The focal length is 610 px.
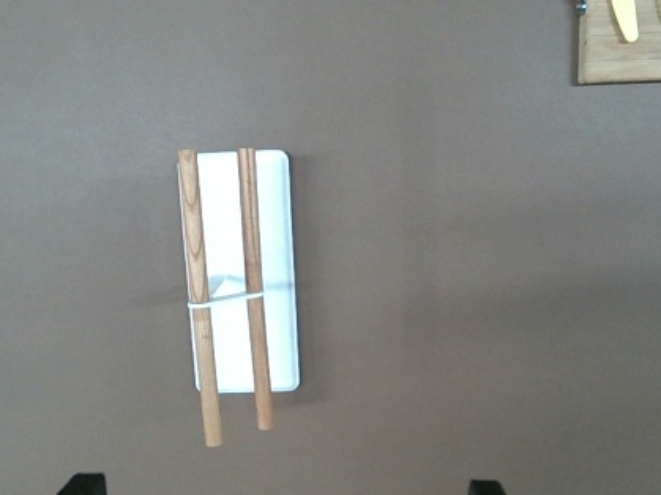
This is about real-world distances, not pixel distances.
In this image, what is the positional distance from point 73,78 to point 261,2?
0.628ft

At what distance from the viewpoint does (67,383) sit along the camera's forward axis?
2.042 feet

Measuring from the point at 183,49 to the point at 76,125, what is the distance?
12.6 centimetres

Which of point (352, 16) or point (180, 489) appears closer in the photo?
point (352, 16)

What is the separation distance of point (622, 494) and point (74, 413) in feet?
1.924

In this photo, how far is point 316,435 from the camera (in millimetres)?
629

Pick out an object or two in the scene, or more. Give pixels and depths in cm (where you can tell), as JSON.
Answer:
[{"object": "brown bench", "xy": [611, 52], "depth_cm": 57.4}, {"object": "white tray", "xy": [267, 267]}]

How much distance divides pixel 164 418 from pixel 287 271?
20.5cm

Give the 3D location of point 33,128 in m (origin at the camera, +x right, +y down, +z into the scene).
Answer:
(-0.285, -0.114, 0.591)

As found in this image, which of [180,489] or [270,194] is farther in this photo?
[180,489]

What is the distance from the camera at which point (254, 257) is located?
50.4 cm

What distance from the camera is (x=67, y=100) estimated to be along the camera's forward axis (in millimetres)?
588

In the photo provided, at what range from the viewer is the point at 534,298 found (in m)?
0.611

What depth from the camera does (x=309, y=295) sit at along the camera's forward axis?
0.611 meters

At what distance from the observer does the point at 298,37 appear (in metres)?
0.581

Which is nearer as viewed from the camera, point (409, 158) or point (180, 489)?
point (409, 158)

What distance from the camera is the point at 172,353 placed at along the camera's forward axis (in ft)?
2.029

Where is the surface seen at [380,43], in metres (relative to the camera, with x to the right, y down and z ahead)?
(0.047, -0.190, 0.582)
